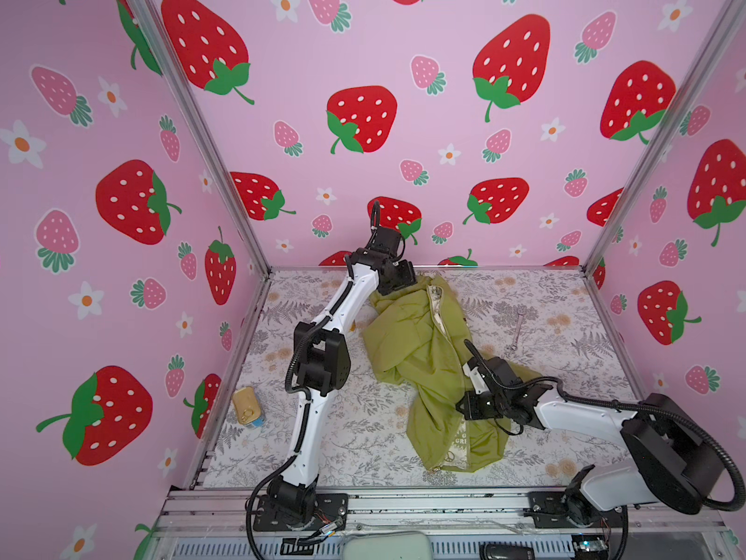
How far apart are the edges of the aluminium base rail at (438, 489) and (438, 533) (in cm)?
8.4
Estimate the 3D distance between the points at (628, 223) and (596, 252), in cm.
15.0
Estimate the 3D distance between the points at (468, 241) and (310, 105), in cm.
63.3
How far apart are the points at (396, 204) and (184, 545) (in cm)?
100.0
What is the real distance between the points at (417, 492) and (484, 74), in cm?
98.9
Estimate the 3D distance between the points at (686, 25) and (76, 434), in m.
1.430
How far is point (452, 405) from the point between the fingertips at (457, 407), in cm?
1.4
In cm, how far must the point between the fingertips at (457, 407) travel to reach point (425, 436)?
11.3
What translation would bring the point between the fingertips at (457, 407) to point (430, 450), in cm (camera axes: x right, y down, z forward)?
-7.4, 8.1, -6.9
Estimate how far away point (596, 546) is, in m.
0.715
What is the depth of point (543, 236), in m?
1.177
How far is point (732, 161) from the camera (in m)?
0.717
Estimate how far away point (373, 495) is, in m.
0.789
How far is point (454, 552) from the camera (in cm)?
71.2
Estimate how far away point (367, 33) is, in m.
0.752
